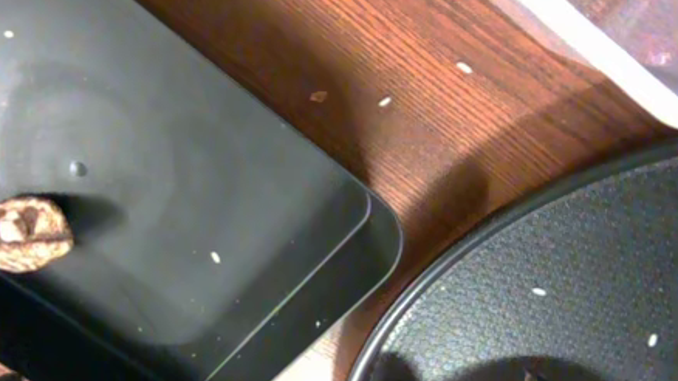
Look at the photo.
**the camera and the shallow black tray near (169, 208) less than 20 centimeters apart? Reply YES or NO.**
NO

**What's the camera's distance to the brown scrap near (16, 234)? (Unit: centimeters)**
21.5 centimeters

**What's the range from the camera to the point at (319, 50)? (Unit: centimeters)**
22.0 centimeters

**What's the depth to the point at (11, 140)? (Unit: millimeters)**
226 millimeters

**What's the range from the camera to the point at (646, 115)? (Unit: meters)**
0.235 meters

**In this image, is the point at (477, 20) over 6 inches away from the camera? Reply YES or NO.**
YES

